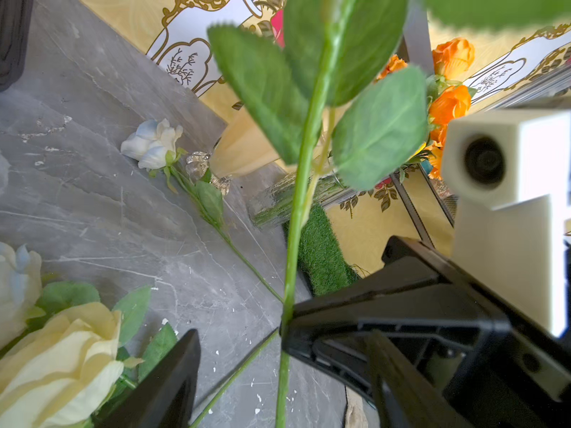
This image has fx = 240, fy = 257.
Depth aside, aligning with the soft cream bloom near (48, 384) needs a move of 0.116 m to the left and 0.040 m down.
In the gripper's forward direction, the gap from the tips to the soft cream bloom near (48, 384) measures 0.007 m.
